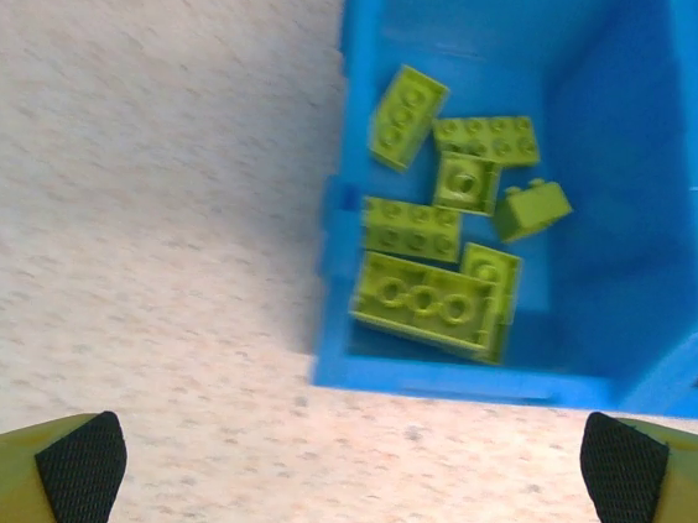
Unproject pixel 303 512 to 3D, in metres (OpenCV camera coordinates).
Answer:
(-0.023, 0.129, 0.245)

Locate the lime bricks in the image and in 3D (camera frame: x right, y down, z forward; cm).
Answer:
[439, 234], at (5.2, -1.6, 27.6)

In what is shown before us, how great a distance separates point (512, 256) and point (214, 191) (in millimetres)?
177

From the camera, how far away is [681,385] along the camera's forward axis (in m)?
0.209

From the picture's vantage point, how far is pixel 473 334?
230 mm

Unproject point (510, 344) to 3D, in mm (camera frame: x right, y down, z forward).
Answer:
(93, 48, 277)

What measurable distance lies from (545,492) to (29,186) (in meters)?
0.337

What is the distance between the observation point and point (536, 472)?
0.265 m

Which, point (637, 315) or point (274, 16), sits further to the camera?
point (274, 16)

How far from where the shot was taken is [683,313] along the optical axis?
19.1cm

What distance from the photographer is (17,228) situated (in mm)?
265

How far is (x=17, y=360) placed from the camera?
0.248m

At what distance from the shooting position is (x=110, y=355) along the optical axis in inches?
10.00

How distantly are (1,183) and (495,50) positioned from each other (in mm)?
315

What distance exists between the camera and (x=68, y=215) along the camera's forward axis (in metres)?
0.270

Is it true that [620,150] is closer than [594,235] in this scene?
Yes

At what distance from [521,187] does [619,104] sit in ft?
0.237

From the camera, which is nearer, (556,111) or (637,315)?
(637,315)
